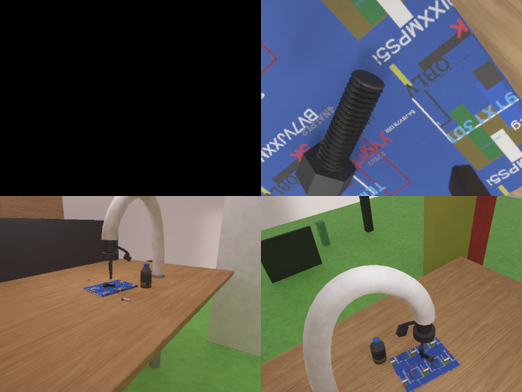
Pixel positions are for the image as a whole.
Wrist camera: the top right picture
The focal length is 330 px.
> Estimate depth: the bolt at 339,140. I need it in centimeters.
15 centimeters
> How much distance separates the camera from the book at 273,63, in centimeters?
15 centimeters
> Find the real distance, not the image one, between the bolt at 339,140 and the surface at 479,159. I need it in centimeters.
8 centimeters
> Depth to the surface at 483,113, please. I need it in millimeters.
178 millimeters
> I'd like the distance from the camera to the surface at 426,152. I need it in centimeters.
18 centimeters
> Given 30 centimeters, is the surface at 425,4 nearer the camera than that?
yes
